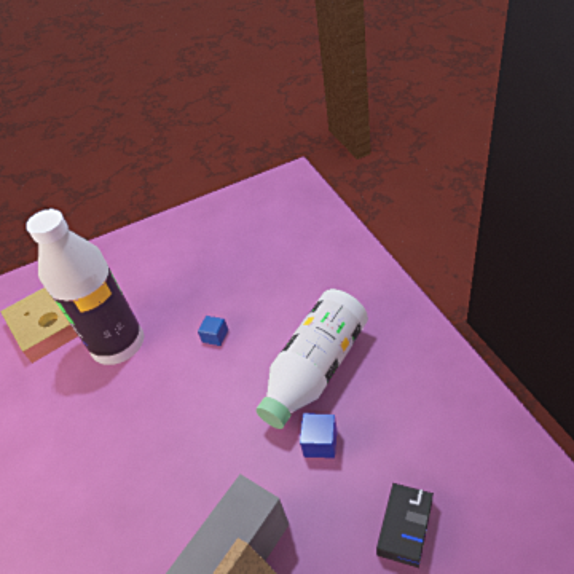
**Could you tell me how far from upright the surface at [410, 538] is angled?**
Approx. 90°.

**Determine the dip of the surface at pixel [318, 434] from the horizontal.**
Approx. 1°.

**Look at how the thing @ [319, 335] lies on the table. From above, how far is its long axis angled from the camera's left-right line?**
Approx. 58°.

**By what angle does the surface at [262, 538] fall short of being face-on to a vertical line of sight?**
Approx. 89°.

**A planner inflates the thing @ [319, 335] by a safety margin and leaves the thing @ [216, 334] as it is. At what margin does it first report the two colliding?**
Approx. 0.080m.

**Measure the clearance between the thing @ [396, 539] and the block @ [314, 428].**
Approx. 0.060m.

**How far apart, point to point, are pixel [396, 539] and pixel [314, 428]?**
Approx. 0.117m.

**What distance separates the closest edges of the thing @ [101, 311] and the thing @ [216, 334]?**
Approx. 0.067m.

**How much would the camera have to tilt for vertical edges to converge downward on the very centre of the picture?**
Approx. 42°.

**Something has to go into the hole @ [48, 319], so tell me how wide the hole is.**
Approx. 0.022m.

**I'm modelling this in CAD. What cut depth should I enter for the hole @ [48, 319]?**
Approx. 0.012m.

